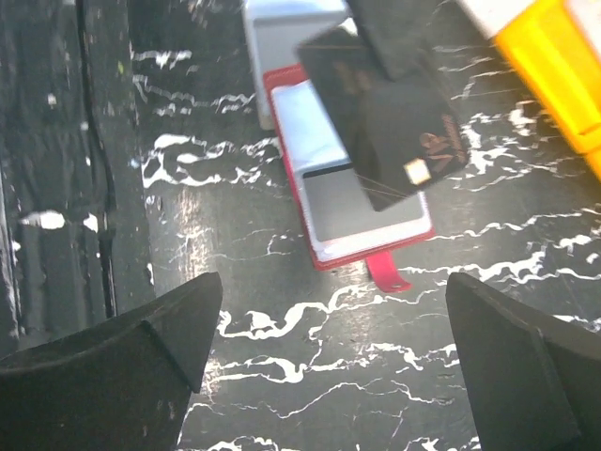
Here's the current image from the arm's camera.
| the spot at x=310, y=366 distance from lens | 33 cm |
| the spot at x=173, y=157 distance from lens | 33 cm |
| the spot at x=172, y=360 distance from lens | 11 cm |
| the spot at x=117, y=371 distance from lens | 8 cm |
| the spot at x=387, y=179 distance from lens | 19 cm |
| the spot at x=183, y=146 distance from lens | 33 cm |
